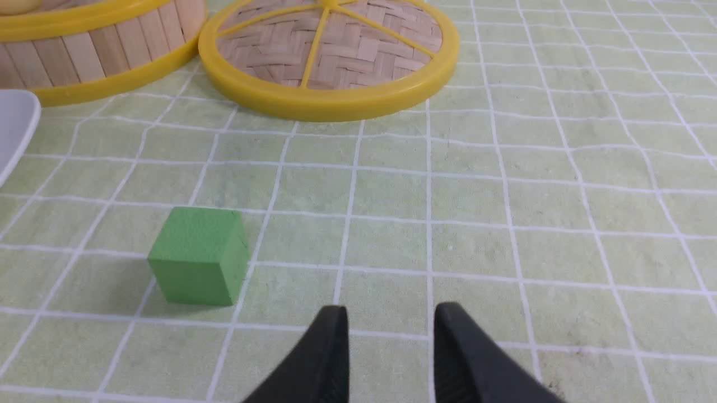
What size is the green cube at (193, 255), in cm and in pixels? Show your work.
Physical size ≈ 5.1 cm
Opposite edges: (149, 252), (249, 259)
Apparent size = √((249 - 149)² + (259 - 252)²) = 100 px
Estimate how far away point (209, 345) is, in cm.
23.9
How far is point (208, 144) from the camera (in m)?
0.349
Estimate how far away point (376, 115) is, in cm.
37.6
